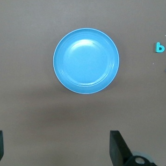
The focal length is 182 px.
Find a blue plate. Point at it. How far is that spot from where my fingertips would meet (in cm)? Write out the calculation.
Where the fingertips would meet: pixel (57, 134), depth ≈ 16.4 cm
Blue plate: pixel (86, 61), depth ≈ 55.7 cm
Forward = object depth − fingertip depth = 55.7 − 16.4 = 39.3 cm
Right of the fingertips ≈ 6.5 cm
Down from the fingertips ≈ -7.8 cm
Total distance = √(forward² + right² + down²) = √(39.3² + 6.5² + (-7.8)²) = 40.6 cm
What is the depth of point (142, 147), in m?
0.601
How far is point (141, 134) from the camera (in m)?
0.595
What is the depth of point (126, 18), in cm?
55.0
